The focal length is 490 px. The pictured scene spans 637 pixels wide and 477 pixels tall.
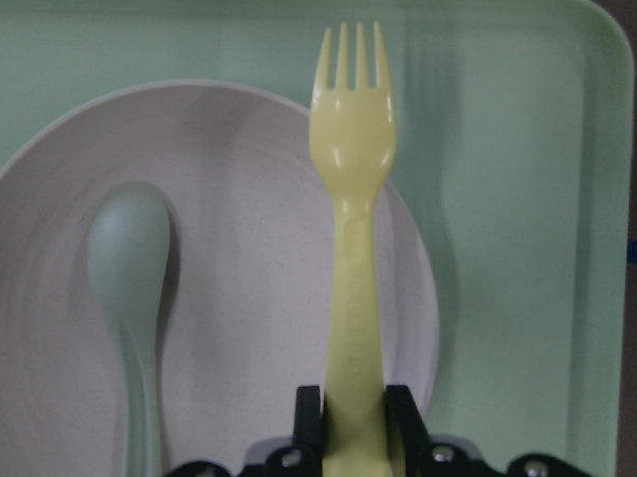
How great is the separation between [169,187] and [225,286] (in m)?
0.051

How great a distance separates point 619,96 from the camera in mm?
205

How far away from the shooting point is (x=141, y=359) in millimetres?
212

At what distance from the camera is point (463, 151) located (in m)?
0.210

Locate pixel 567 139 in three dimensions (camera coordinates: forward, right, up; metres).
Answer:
(0.208, 0.106, 0.042)

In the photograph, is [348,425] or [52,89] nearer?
[348,425]

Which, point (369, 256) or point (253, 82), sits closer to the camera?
point (369, 256)

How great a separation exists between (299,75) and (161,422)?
164mm

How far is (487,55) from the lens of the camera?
212 millimetres

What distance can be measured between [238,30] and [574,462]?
23.5 centimetres

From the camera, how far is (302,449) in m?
0.115

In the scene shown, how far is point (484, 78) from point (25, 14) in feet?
0.688

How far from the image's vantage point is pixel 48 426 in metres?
0.214

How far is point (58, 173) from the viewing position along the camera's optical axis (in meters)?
0.213

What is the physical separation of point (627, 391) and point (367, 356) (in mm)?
132

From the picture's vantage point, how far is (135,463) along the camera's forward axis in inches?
8.26

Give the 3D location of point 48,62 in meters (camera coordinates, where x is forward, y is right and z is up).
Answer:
(0.221, -0.123, 0.081)

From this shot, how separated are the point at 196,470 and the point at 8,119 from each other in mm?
195

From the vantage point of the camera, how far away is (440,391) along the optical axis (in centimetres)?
20.6

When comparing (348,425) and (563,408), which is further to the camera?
(563,408)

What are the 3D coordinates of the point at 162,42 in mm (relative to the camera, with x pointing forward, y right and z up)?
(219, -70, 88)
